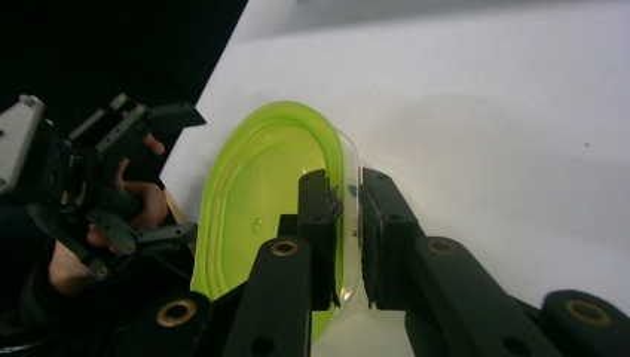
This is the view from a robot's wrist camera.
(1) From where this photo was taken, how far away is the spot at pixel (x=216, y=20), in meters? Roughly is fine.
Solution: Around 1.10 meters.
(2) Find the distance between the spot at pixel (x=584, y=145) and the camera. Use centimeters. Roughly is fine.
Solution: The spot at pixel (x=584, y=145) sits about 11 centimeters away.
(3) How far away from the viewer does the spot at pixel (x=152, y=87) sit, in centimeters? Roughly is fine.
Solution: Its depth is about 111 centimeters.
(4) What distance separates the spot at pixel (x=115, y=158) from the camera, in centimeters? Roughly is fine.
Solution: The camera is 24 centimeters from the spot at pixel (x=115, y=158).
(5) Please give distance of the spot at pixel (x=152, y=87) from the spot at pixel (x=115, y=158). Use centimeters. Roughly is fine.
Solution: 100 centimeters or so.
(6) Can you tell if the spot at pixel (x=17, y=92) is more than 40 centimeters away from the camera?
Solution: yes
